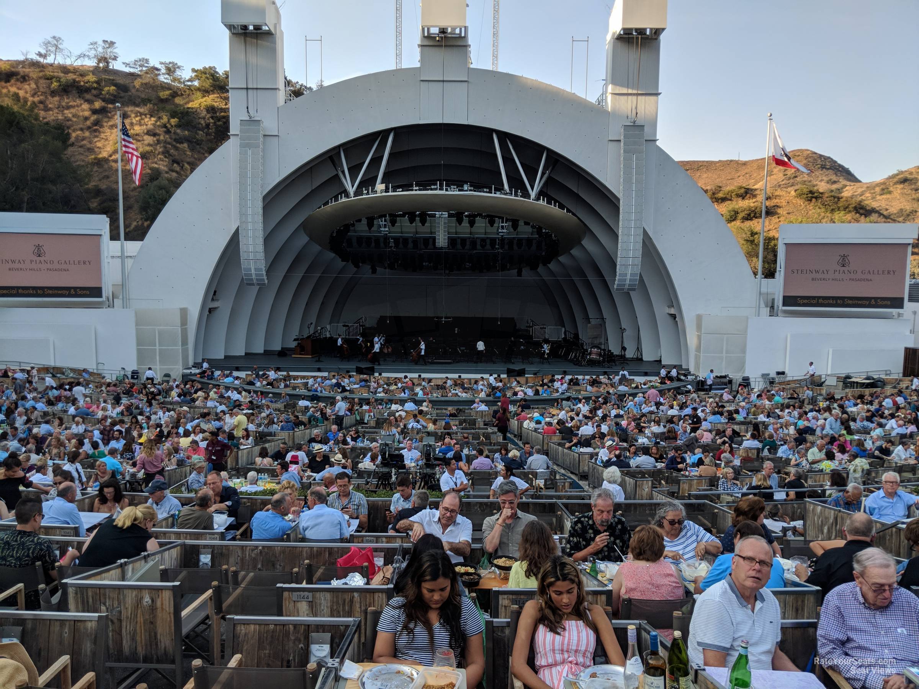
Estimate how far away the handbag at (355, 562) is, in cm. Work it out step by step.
Edges: (337, 566), (378, 566)
Actual span ≈ 30.1 cm
Span in pixels = 378 - 337 = 41 px
Focal length ≈ 680 px
Depth = focal length · actual span / span in pixels = 680 · 30.1 / 41 = 499.2 cm
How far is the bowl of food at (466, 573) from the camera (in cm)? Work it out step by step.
Edges: (463, 563), (475, 586)
Actual span ≈ 18.3 cm
Span in pixels = √((475 - 463)² + (586 - 563)²) = 26 px
Depth = focal length · actual span / span in pixels = 680 · 18.3 / 26 = 478.6 cm
